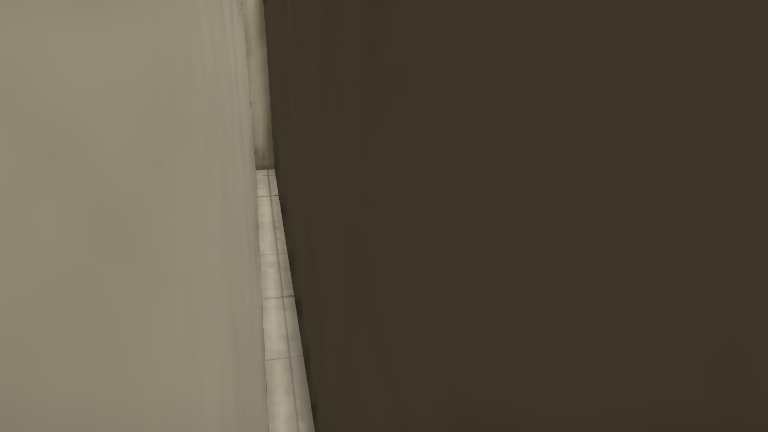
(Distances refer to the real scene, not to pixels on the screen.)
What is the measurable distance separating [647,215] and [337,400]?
0.935 meters

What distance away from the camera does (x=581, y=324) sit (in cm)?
19.4

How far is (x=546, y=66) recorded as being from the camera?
20.5cm

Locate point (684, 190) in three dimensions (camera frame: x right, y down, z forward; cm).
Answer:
(7.6, -0.6, 14.2)

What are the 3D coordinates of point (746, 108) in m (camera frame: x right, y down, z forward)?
(0.078, -0.023, 0.122)

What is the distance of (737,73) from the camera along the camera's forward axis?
0.407ft

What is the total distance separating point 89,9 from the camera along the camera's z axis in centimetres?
13.3

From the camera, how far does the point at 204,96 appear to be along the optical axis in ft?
1.374

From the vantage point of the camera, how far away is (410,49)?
378 mm

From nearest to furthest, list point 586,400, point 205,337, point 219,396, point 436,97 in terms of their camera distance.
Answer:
point 586,400, point 205,337, point 436,97, point 219,396

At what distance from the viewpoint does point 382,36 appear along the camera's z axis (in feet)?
1.493

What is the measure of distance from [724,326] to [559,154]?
84 millimetres

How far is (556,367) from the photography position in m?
0.214

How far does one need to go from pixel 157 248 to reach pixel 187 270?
0.231 ft

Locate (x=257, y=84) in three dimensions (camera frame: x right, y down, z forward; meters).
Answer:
(-0.898, -0.933, 4.019)

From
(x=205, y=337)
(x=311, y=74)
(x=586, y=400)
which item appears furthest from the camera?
(x=311, y=74)

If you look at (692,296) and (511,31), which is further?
(511,31)

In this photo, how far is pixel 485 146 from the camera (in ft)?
0.870

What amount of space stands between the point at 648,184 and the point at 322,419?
1.374 meters

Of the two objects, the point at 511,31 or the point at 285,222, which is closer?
the point at 511,31

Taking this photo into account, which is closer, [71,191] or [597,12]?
[71,191]

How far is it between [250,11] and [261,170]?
44.06 inches

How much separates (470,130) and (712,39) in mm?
156
